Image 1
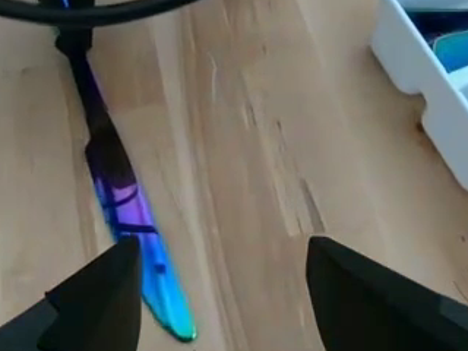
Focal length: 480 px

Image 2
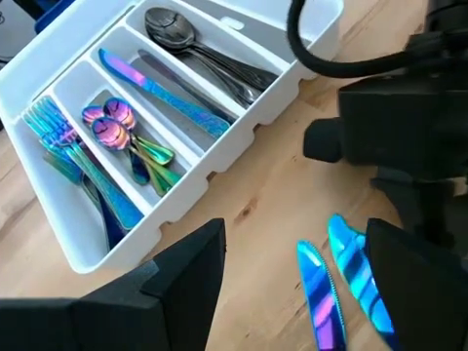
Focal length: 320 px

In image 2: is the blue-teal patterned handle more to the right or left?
Left.
